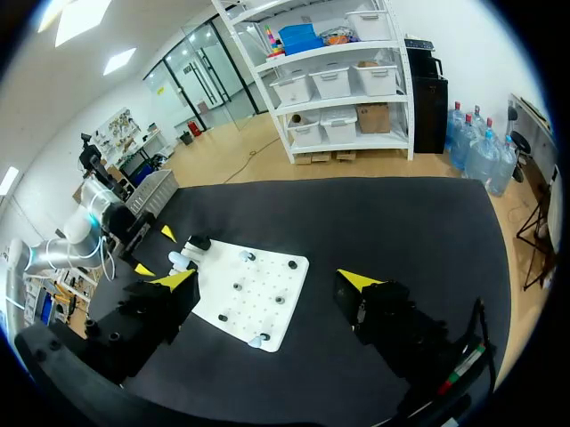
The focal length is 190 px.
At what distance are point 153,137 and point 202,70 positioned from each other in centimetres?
187.3

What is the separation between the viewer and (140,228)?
0.356 m

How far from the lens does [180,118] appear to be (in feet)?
12.618

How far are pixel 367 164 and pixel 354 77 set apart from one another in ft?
2.454

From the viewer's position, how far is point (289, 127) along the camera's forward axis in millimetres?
1504

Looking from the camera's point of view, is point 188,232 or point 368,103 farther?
point 368,103

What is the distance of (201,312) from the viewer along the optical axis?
28.4 cm

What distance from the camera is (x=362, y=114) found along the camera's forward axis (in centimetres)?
132.0

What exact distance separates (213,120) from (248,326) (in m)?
4.406

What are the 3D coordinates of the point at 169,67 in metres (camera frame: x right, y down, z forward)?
(-2.236, -3.031, 2.740)

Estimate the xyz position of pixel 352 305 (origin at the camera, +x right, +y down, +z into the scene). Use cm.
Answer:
(3.8, 4.7, 7.6)

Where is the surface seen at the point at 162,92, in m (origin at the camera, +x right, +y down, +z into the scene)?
(-2.595, -2.707, 3.226)

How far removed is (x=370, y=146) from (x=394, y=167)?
0.273 metres

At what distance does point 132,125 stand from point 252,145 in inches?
119.33

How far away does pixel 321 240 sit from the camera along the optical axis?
1.011 feet

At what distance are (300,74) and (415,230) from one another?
58.51 inches

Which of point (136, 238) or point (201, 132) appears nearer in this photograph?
point (136, 238)

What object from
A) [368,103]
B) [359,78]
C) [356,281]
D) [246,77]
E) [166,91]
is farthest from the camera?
[166,91]

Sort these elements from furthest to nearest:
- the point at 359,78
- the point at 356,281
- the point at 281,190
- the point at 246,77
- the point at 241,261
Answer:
1. the point at 246,77
2. the point at 359,78
3. the point at 281,190
4. the point at 241,261
5. the point at 356,281

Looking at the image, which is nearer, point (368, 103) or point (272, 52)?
point (272, 52)

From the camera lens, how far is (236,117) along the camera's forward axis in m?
3.382

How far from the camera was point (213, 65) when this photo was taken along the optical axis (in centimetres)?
263.5

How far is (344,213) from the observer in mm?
327
